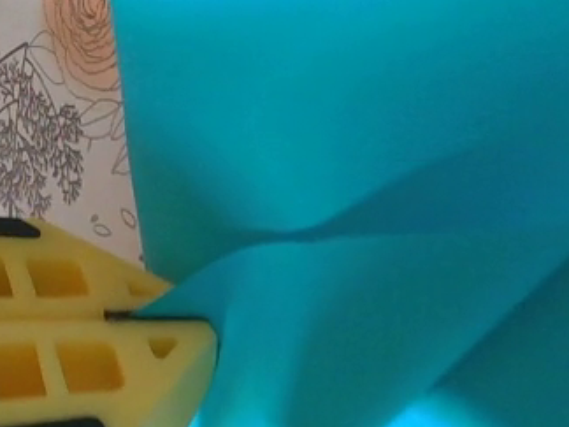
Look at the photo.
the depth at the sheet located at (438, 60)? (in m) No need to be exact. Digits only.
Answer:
0.10
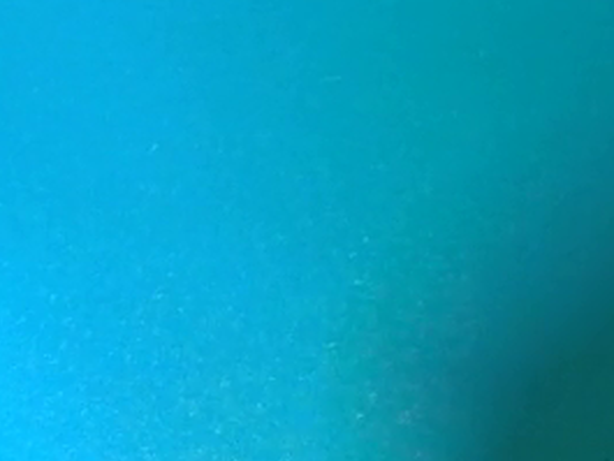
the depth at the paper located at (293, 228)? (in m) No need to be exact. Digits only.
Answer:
0.08
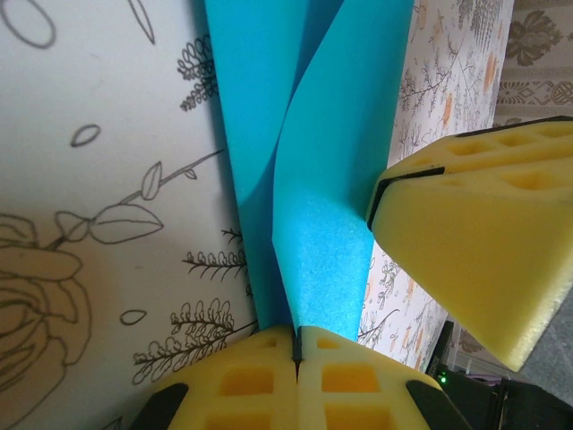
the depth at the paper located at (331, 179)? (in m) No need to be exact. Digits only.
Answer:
0.09
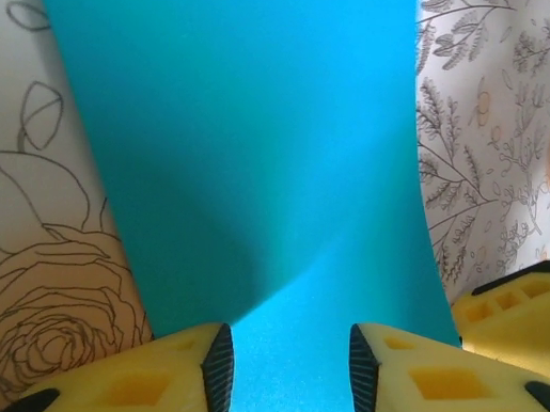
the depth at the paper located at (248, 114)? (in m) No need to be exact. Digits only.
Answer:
0.09
